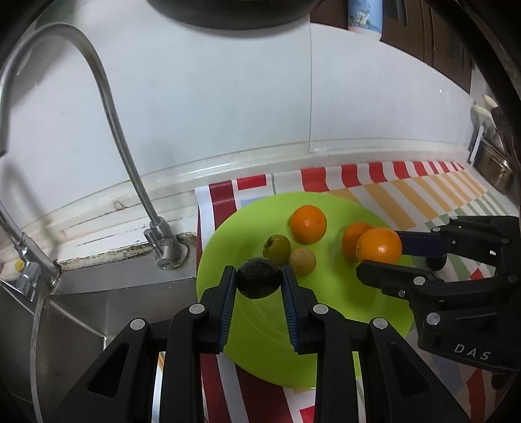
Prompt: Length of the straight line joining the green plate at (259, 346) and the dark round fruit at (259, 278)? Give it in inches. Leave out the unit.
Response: 2.7

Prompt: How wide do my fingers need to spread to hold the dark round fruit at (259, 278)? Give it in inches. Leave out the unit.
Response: 1.0

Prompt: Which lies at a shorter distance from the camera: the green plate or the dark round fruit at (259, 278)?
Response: dark round fruit

